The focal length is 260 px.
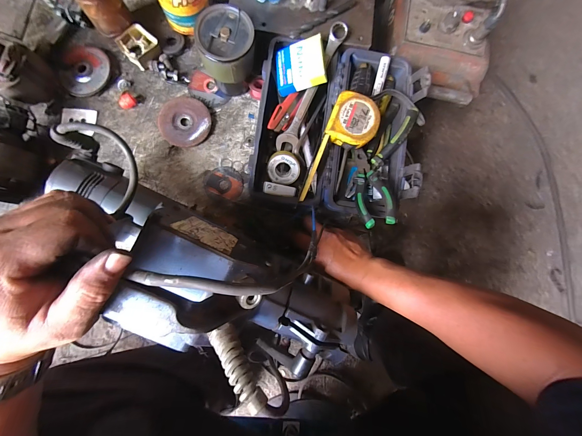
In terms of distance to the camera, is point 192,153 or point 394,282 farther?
point 192,153

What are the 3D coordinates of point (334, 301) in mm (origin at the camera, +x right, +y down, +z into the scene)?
(58, 112, 342)

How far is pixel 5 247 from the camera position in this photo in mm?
147

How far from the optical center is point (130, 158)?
0.314m

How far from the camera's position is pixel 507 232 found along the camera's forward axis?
0.788m

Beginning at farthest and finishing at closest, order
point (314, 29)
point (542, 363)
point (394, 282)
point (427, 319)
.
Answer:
point (314, 29)
point (394, 282)
point (427, 319)
point (542, 363)

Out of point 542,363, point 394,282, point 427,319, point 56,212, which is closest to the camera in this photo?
point 56,212

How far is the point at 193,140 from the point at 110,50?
0.759 feet

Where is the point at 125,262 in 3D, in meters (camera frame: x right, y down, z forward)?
(-0.108, 0.029, 0.168)

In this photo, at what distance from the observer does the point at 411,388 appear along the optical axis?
0.452 meters

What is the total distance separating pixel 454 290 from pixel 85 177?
48.9 cm

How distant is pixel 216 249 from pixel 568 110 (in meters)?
1.184

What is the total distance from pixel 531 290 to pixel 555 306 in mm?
74

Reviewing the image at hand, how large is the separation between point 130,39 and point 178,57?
0.263ft

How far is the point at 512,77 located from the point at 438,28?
56.5cm

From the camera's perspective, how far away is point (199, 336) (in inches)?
10.09

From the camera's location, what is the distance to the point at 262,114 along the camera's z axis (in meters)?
0.407

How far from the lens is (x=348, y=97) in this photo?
37.5 centimetres

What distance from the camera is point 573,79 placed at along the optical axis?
84.5cm

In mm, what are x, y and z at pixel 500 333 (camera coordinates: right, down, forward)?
(207, 114, 254)

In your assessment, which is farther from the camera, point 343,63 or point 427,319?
point 343,63

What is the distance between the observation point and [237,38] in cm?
37.8
